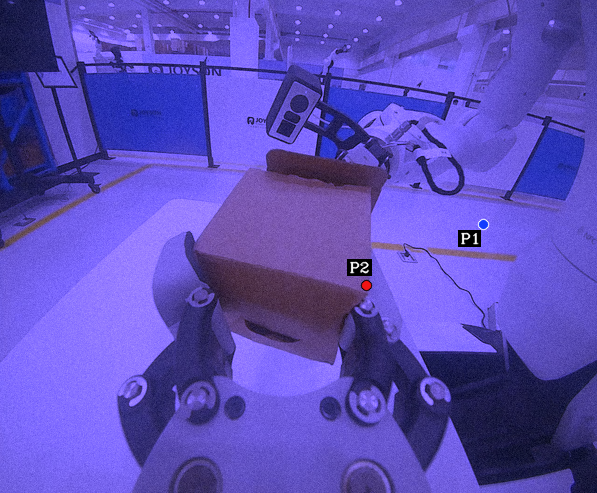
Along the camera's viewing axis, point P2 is 3.4 in out.
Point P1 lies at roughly 89.6 in from the camera.
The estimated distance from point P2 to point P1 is 119.5 in.
